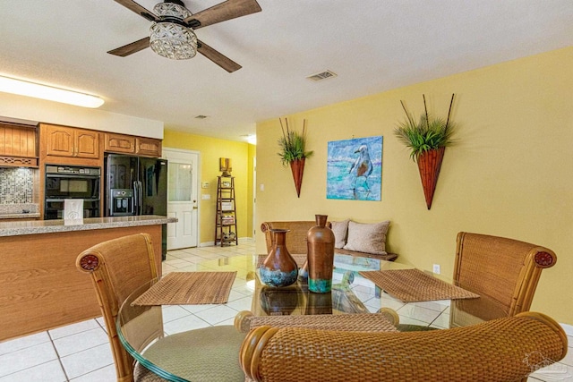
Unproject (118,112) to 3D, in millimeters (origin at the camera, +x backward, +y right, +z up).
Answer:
(-4641, -2646, 1242)

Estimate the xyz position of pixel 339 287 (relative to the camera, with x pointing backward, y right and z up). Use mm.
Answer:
(-1530, 277, -503)

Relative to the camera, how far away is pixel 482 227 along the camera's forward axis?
291 centimetres

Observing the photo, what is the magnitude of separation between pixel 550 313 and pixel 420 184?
1.58m

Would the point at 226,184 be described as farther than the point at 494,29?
Yes

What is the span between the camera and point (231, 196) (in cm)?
673

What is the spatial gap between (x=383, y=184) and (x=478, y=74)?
148 centimetres

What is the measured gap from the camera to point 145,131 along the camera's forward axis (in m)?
5.05

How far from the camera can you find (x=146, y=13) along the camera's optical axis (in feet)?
5.85

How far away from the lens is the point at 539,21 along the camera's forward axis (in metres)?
2.13

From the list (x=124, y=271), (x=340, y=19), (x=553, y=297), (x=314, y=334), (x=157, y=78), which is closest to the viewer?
(x=314, y=334)

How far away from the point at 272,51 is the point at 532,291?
246 centimetres

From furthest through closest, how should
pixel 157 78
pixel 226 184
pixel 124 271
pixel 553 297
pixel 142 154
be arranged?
pixel 226 184 → pixel 142 154 → pixel 157 78 → pixel 553 297 → pixel 124 271

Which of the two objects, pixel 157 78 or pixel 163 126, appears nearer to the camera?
pixel 157 78

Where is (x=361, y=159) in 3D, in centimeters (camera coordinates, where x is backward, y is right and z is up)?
(-390, 99, 41)

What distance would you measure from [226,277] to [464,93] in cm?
299

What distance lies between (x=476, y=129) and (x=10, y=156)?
5646 millimetres

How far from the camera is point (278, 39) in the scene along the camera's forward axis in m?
2.42

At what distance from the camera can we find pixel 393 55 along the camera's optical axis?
2.68 metres

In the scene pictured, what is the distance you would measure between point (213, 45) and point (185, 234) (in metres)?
4.47

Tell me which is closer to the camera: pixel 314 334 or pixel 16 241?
pixel 314 334

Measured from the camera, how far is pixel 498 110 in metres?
2.83

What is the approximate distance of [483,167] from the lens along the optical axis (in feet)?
9.55
